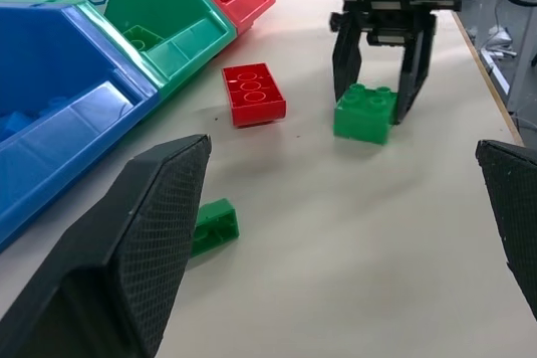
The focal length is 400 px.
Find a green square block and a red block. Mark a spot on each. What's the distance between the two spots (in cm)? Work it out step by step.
Green square block: at (364, 110), depth ≈ 22.6 cm
Red block: at (258, 104), depth ≈ 22.8 cm
Offset in the image plane ≈ 6.1 cm
Depth offset = 22.8 - 22.6 = 0.2 cm
Distance = sqrt(offset in the image plane^2 + depth offset^2) = sqrt(6.1^2 + 0.2^2) = 6.1 cm
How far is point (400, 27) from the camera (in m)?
0.257
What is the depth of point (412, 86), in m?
0.240
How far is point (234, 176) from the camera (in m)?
0.207
